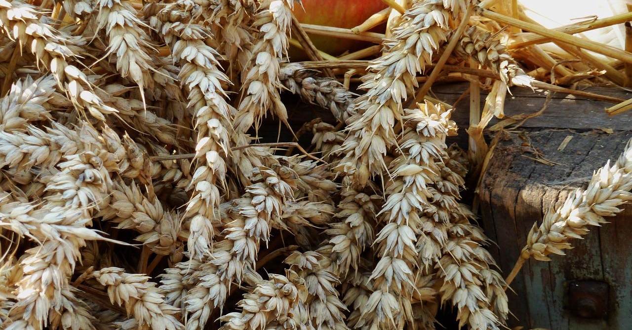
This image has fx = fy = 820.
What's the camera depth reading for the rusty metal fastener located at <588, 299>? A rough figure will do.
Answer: 13 inches
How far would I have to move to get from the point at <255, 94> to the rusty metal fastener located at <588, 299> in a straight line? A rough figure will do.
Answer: 7 inches
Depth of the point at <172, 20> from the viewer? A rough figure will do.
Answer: 11 inches
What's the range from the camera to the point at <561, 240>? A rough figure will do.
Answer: 12 inches
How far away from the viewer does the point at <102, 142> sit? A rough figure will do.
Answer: 11 inches
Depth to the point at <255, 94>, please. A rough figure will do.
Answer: 11 inches
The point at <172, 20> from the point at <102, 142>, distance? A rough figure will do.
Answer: 2 inches
